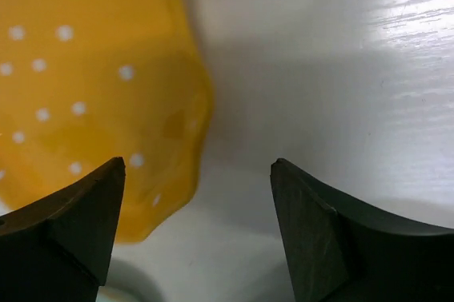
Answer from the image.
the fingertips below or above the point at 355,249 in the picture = above
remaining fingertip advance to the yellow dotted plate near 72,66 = 5.3 centimeters
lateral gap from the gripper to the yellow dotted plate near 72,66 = left by 6.8 centimeters
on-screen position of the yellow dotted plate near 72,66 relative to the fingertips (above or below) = above
